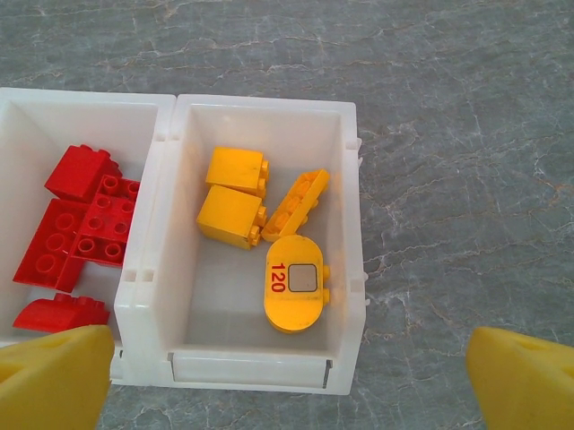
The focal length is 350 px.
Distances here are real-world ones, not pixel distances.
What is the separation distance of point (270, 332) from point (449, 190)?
0.623ft

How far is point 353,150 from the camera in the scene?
8.71 inches

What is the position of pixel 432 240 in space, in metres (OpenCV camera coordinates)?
(0.114, 0.023, 0.281)

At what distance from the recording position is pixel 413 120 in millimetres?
327

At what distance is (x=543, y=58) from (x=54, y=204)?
47.7 cm

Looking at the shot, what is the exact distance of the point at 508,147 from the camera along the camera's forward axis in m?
0.32

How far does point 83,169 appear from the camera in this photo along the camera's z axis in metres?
0.26

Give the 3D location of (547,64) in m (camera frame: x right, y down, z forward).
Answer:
(0.266, -0.152, 0.359)

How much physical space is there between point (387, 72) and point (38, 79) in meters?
0.34

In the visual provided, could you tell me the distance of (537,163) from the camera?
1.020 feet

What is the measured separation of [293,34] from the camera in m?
0.37

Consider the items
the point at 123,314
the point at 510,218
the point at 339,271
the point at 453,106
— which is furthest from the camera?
the point at 453,106

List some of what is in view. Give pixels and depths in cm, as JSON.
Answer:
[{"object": "thin orange-yellow plate", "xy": [296, 205], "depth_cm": 26.1}]

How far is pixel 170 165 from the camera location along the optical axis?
0.700 feet

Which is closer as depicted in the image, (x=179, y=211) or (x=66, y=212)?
(x=179, y=211)

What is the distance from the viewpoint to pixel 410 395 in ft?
0.78

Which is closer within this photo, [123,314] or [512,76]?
[123,314]

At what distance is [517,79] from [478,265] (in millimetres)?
209
